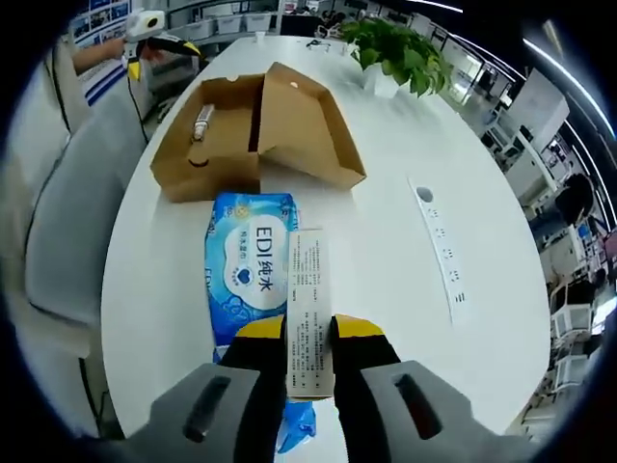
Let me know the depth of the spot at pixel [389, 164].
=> about 382 mm
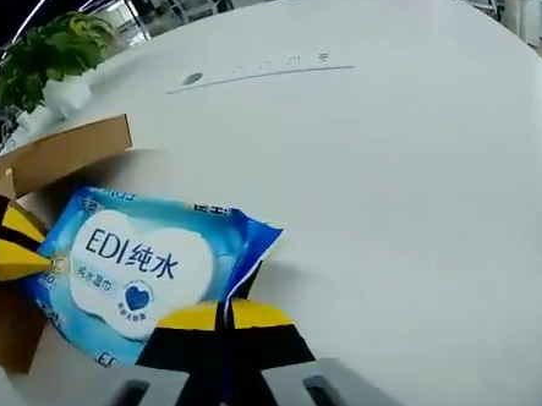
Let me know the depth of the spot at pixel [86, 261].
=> about 135 mm
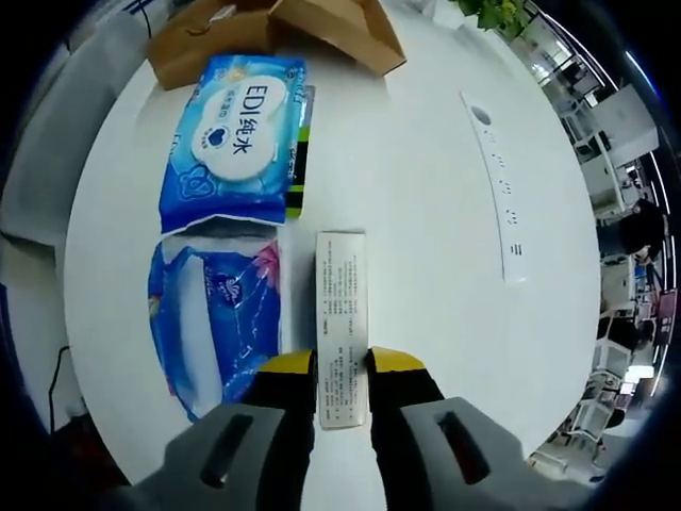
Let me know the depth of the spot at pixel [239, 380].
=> about 98 mm
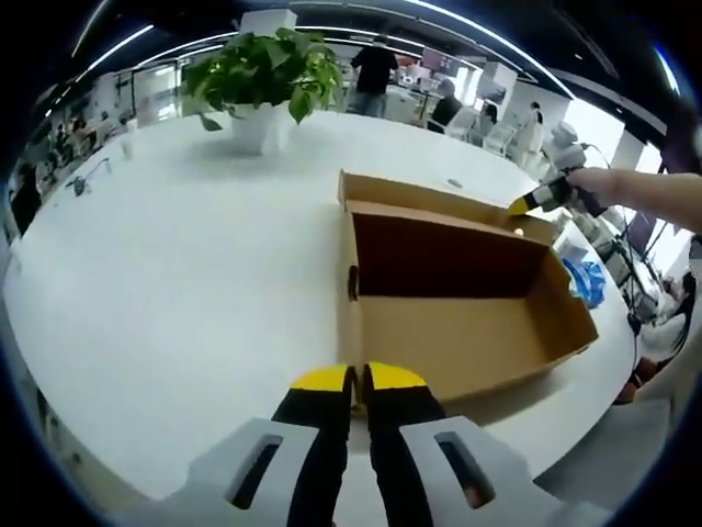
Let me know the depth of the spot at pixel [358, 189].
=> about 332 mm
